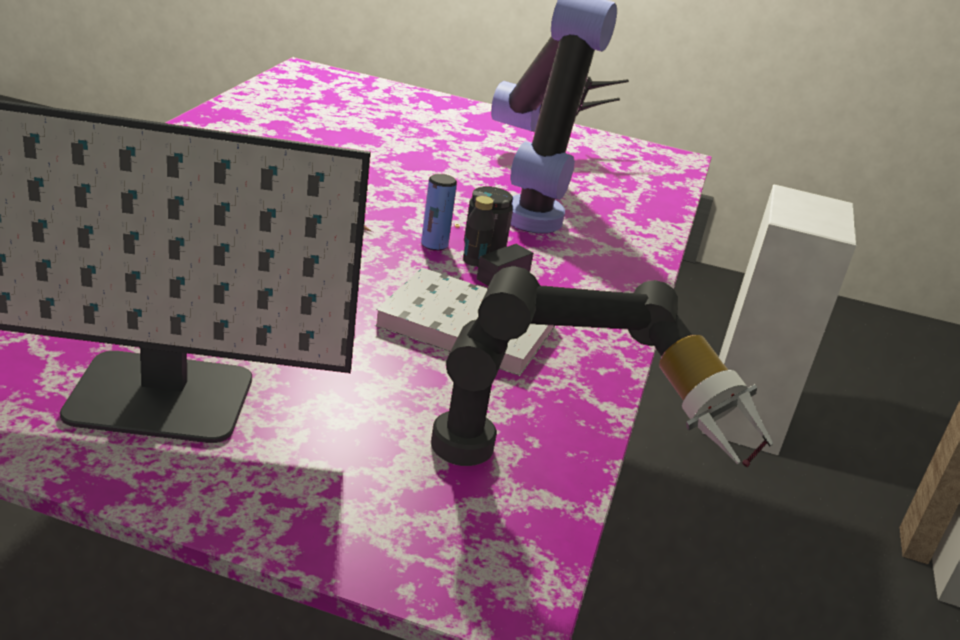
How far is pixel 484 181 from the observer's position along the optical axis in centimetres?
213.2

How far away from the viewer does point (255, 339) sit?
50.36 inches

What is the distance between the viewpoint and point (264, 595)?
2273 millimetres

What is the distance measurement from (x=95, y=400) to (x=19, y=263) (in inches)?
7.85

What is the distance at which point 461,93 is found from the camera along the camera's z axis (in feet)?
13.291

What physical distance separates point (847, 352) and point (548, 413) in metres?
2.546

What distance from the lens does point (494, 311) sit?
118.0 cm

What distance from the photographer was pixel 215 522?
1.148m

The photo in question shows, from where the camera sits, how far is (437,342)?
153.5 centimetres

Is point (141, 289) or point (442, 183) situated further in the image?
point (442, 183)

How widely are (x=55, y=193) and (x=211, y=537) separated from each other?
44.8 centimetres

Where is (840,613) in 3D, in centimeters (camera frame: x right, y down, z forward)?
(90.5, 73.7, 248.4)

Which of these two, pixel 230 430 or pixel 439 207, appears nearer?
pixel 230 430

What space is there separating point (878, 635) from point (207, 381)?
6.116 ft

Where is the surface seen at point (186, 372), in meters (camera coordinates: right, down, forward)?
(-0.398, 0.071, 1.344)

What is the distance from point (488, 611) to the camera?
109.1 cm

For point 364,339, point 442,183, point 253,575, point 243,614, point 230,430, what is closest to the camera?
point 253,575

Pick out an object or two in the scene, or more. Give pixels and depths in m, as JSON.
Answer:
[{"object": "can", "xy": [438, 211], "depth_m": 1.775}, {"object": "box", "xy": [503, 260], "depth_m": 1.720}]
